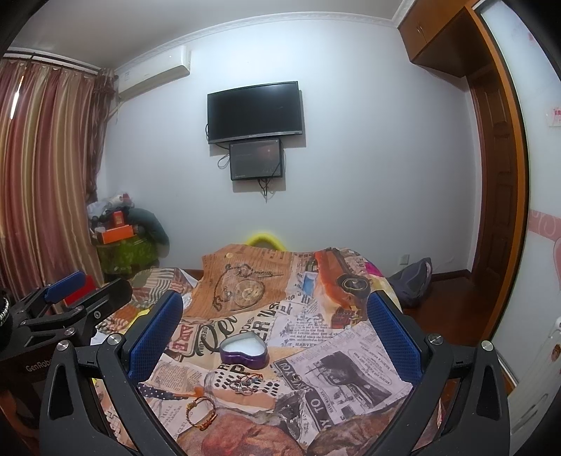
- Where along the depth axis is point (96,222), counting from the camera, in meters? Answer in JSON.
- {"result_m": 1.426}
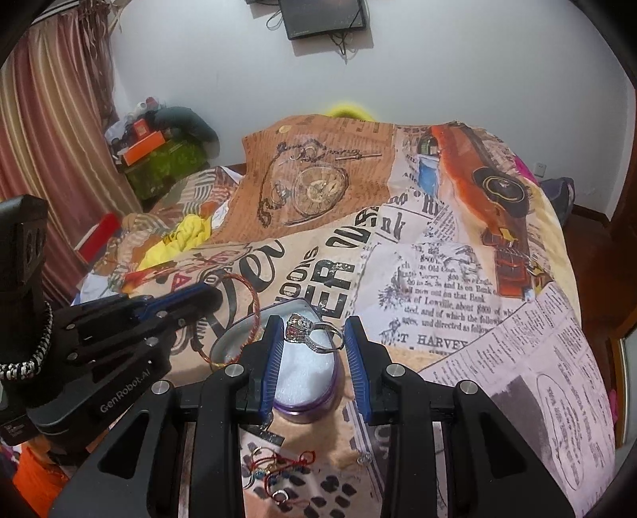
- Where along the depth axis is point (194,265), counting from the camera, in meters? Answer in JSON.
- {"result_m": 0.365}
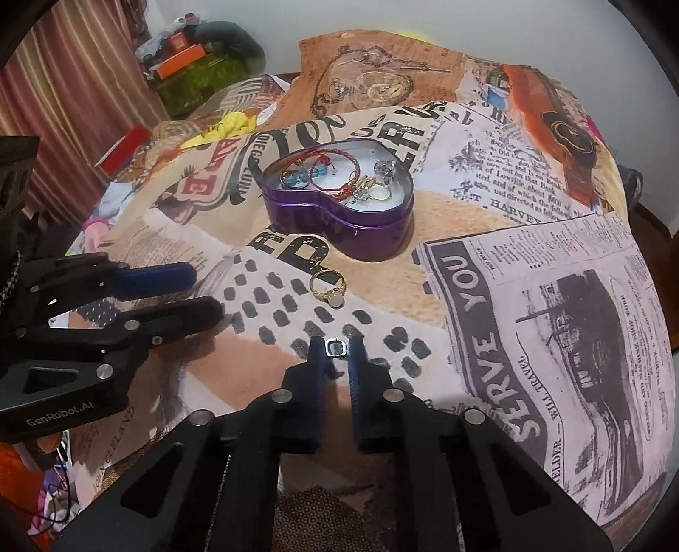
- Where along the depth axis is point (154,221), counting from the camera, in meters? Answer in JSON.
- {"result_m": 0.210}
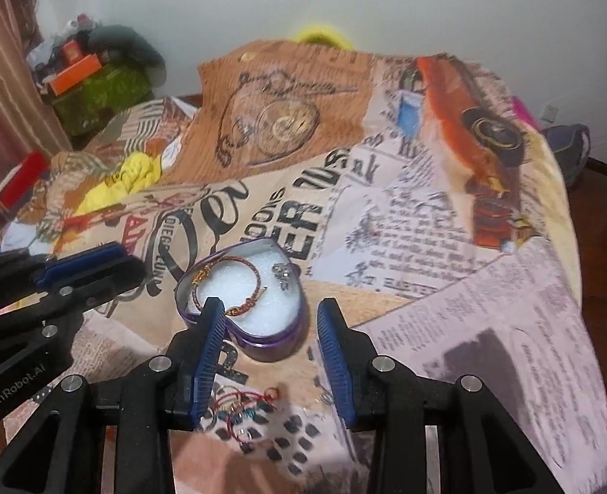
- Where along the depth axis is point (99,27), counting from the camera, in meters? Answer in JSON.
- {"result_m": 0.956}
